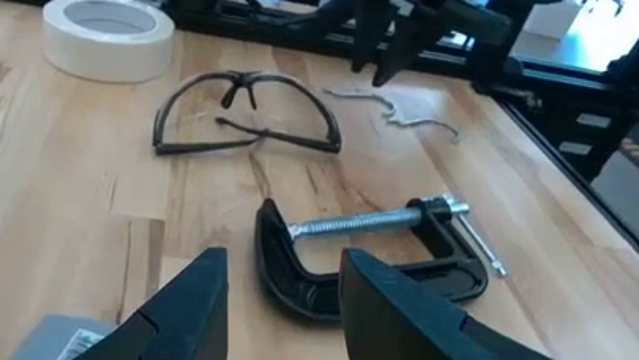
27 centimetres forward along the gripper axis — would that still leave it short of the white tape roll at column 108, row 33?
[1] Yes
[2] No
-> 1
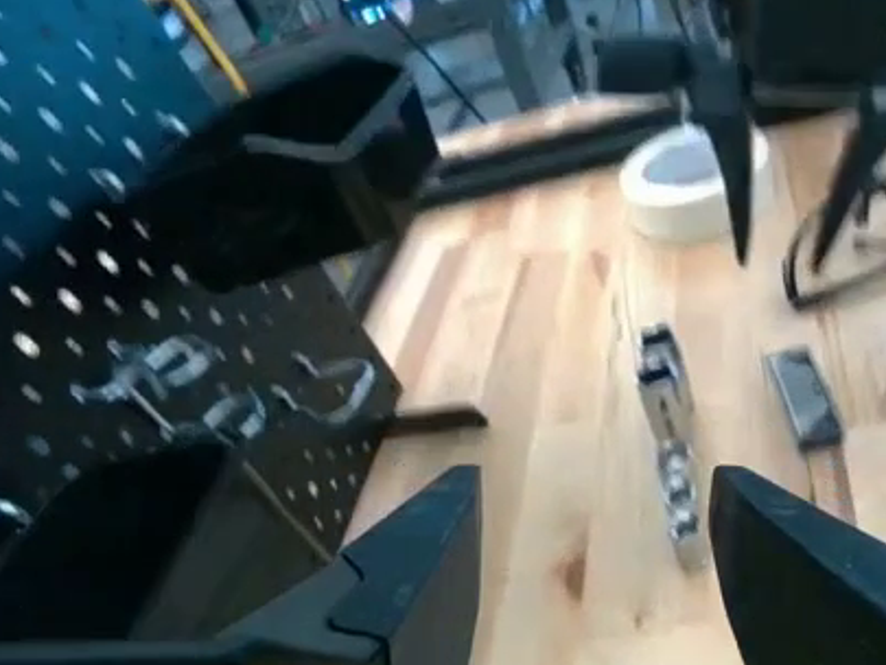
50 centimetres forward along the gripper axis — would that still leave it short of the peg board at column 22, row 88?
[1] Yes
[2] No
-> 2
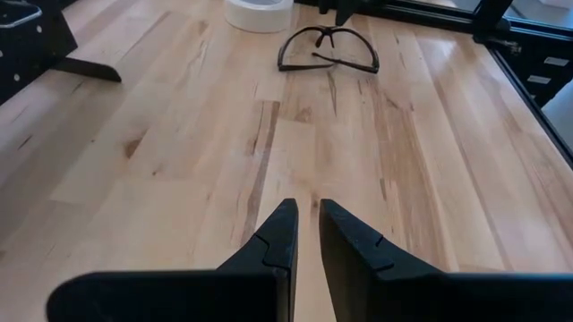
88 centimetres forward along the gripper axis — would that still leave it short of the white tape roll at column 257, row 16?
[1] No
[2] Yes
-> 1
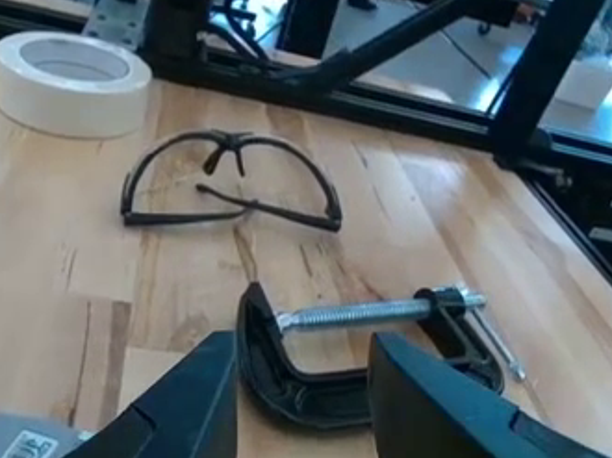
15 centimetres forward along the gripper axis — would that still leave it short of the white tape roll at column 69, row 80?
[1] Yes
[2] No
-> 1
